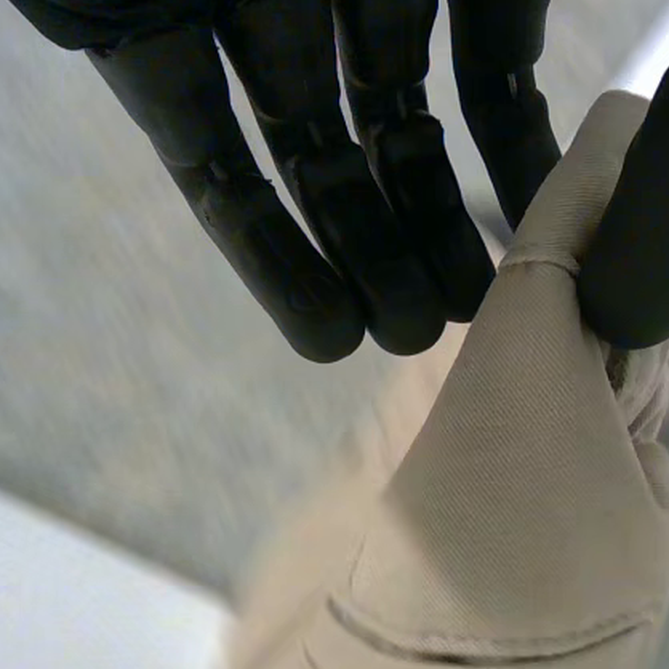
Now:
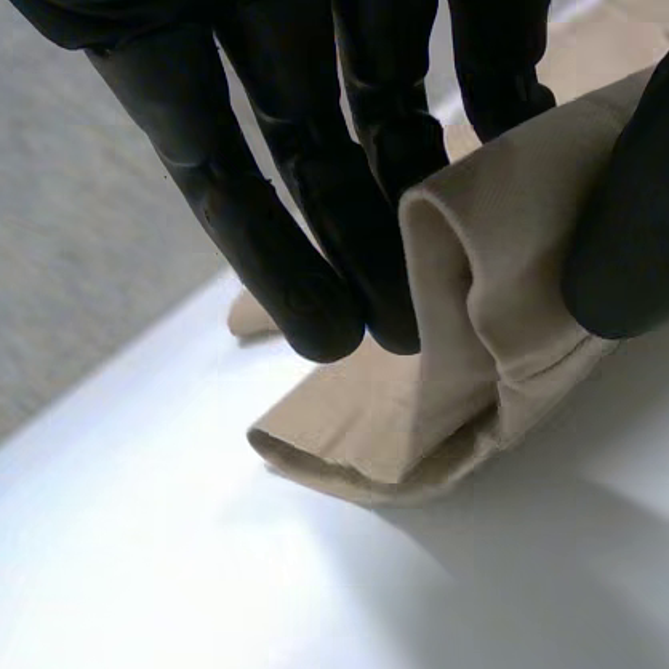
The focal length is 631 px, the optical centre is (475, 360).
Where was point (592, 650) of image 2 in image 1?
out of view
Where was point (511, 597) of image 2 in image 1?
out of view
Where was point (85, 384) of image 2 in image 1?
[441, 343]
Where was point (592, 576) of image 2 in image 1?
out of view
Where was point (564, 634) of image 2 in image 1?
out of view
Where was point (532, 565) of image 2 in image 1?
out of view
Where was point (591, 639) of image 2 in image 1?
out of view
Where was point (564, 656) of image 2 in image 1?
out of view
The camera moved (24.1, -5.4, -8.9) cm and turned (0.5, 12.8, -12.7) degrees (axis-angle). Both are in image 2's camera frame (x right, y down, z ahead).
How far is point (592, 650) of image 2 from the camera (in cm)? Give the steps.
Same point in image 1: out of view, so can't triangulate
Depth by eye ≈ 20.4 cm
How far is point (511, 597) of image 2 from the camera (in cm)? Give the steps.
Same point in image 1: out of view, so can't triangulate
Depth by eye ≈ 22.8 cm
